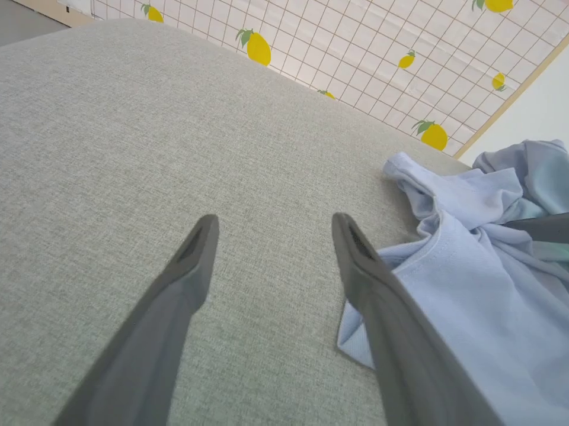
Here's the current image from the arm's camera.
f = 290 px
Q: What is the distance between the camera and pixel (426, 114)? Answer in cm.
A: 85.5 centimetres
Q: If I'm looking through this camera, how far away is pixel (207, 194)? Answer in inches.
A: 7.4 inches
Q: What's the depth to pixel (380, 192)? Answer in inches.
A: 10.1 inches
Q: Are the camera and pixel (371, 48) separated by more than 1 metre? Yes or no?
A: No
